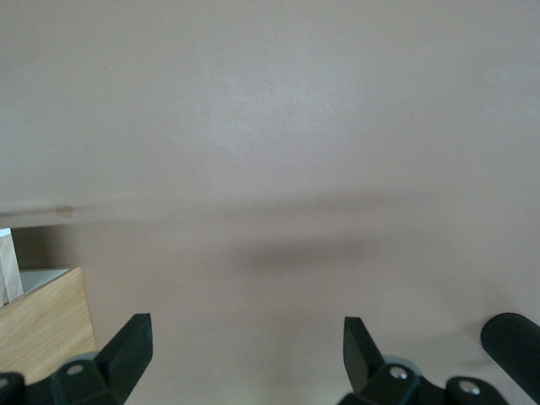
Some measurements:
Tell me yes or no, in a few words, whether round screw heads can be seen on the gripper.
Yes, on its fingers.
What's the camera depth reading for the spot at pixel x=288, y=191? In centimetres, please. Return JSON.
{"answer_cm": 55.8}
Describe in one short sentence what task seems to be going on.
The task isn't clear, as the open gripper is just facing a plain, pale surface and holding nothing.
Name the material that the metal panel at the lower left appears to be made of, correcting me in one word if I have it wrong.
Wood
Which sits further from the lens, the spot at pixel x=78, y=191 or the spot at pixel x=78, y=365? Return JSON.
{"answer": "spot at pixel x=78, y=191"}
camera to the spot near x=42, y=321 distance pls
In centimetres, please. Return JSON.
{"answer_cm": 50.5}
